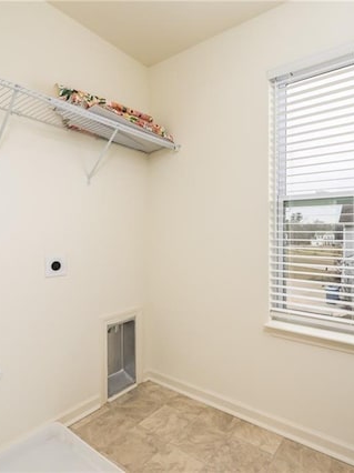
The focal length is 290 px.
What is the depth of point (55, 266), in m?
1.655
